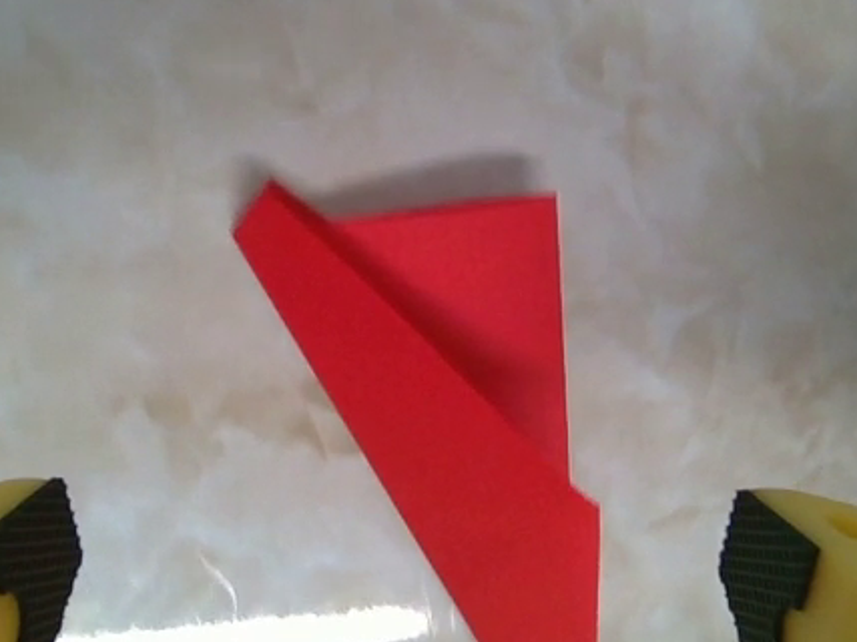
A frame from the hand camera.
How far off is the red paper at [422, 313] from the hand's fingertips?
(A) 5.2 centimeters
(B) 21.2 centimeters
(C) 10.5 centimeters
(D) 2.6 centimeters
Answer:
(C) 10.5 centimeters
